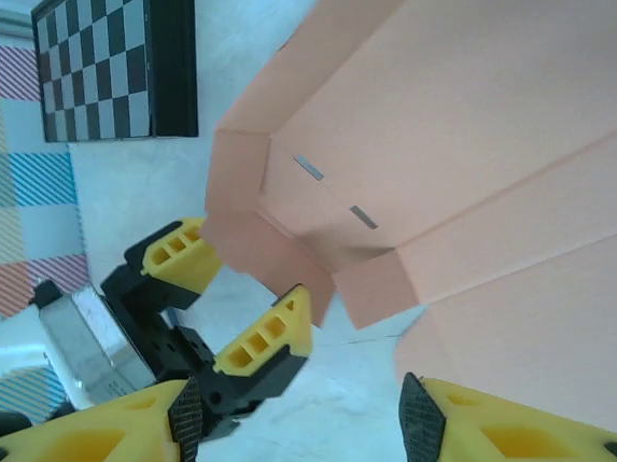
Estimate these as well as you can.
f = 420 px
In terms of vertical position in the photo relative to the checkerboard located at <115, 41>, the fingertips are further down.
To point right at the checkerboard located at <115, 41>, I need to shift 17.8 cm to the left and 6.7 cm up.
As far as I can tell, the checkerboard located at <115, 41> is 41.3 cm from the camera.
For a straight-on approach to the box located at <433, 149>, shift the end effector 7.5 cm to the right and 1.6 cm up.
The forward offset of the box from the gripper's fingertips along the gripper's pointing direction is 16.4 cm.
